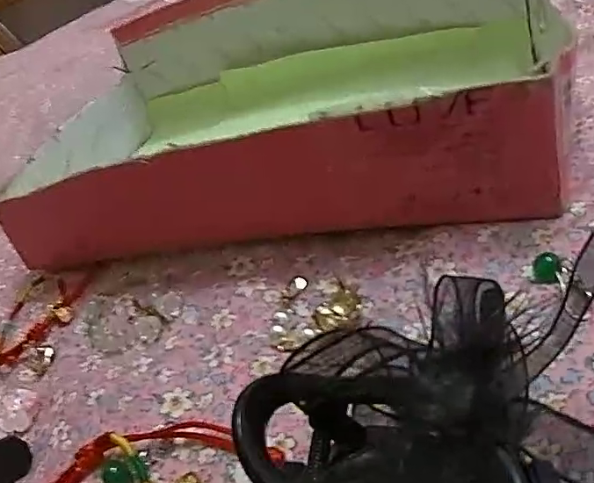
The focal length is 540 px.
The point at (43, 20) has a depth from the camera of 125.0 centimetres.
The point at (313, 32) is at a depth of 31.3 centimetres.
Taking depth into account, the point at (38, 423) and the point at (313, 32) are 25.5 centimetres apart.
